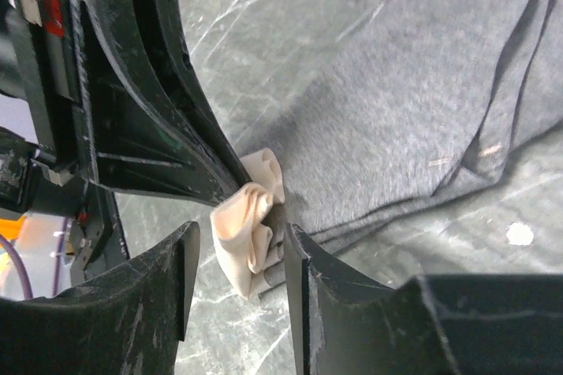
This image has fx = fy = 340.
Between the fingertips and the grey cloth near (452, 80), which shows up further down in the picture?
the fingertips
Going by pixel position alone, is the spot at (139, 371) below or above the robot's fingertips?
below
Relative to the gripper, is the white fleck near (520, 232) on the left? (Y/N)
N
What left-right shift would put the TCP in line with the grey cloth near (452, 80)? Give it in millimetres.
right by 83 mm
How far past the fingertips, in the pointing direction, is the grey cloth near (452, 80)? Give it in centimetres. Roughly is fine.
approximately 4 cm
